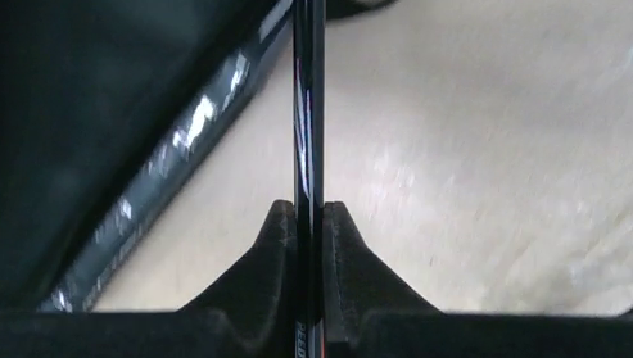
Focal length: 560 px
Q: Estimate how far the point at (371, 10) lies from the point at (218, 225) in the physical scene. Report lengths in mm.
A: approximately 120 mm
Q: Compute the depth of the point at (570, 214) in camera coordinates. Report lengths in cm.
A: approximately 24.1 cm
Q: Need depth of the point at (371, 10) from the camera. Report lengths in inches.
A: approximately 8.6 in
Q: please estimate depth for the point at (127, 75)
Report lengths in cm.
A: approximately 23.0 cm
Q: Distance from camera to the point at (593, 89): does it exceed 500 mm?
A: no
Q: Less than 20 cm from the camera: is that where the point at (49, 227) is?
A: no
